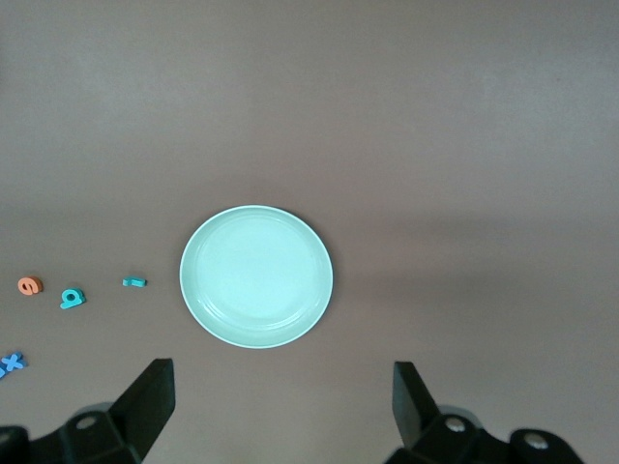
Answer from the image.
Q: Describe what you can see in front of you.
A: A round, pale turquoise plate sits empty near the middle of a plain greyish-brown surface. To its left are a few small, colourful pieces that look like plastic letters, in orange, teal and blue. Two black gripper fingers show at the bottom of the view.
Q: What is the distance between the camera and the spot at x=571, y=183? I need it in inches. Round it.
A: Its depth is about 19 inches.
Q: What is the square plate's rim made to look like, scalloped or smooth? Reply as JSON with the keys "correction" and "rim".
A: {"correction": "The plate is round, not square.", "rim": "smooth"}
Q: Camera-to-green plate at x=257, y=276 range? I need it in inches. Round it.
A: The camera is 20 inches from the green plate at x=257, y=276.
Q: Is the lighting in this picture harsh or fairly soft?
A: Fairly soft and dim.
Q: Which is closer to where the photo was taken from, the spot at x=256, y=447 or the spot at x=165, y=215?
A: The spot at x=165, y=215.
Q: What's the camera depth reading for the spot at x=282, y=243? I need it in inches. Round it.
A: The camera is 19 inches from the spot at x=282, y=243.
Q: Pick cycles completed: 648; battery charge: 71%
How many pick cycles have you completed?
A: 648 pick cycles.
